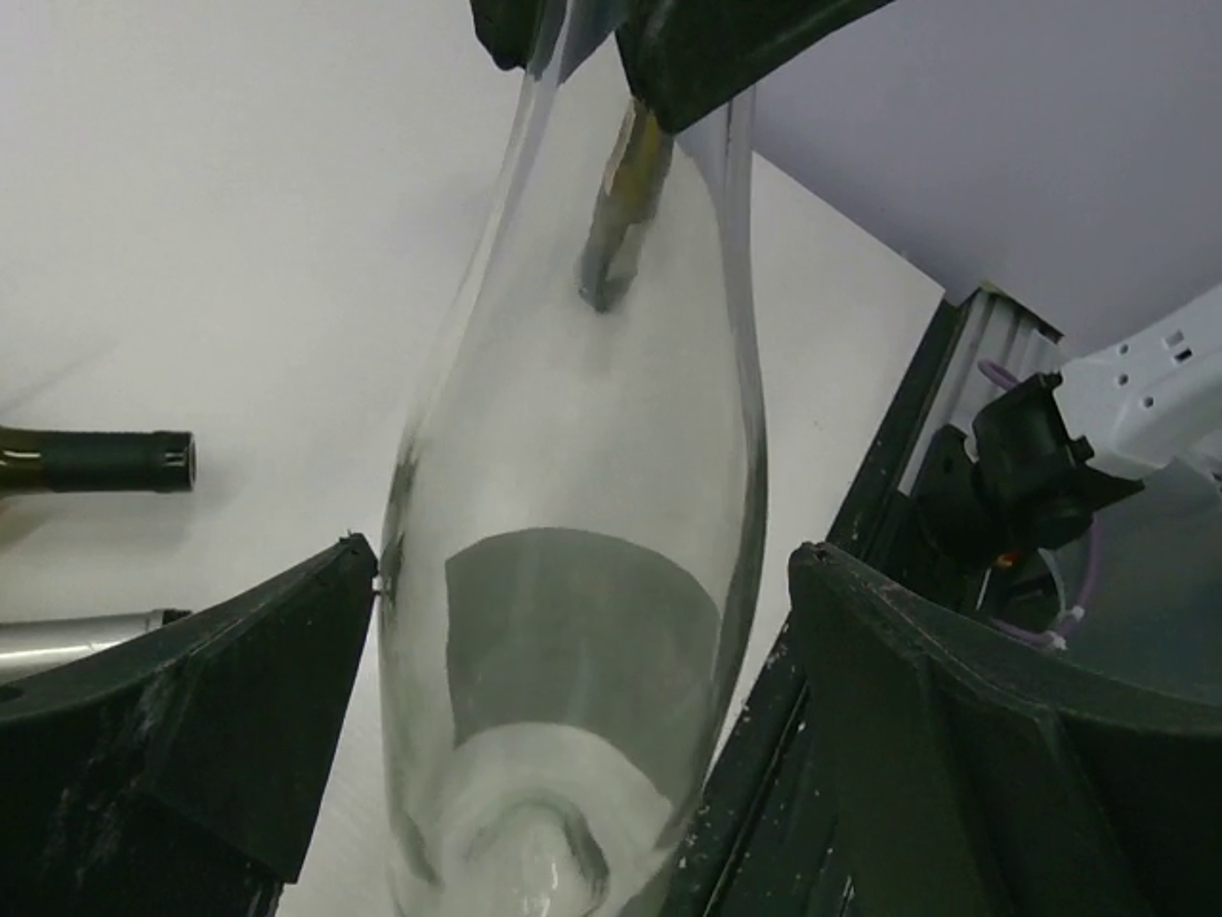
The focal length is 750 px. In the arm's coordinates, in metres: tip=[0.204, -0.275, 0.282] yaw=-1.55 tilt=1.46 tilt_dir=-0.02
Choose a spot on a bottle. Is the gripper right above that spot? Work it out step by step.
Bottle: pixel (41, 459)
Going straight down, the gripper lands at: (429, 790)
Gap right in the image ~ -0.190 m
Gap up in the image ~ 0.115 m
Image right, in the arm's axes = (cos(yaw), sin(yaw)) = (cos(-1.55), sin(-1.55)) = (0.021, -1.000)
Image up, in the arm's axes = (-sin(yaw), cos(yaw)) = (1.000, 0.021)
Move = gap right * image right + gap up * image up = -0.190 * (0.021, -1.000) + 0.115 * (1.000, 0.021) = (0.111, 0.192) m
Target = tip + move = (0.204, -0.275) + (0.111, 0.192) = (0.315, -0.083) m
Length of the move = sqrt(0.111**2 + 0.192**2) = 0.222 m
Lined up (within 0.02 m)? 0.222 >= 0.02, so no
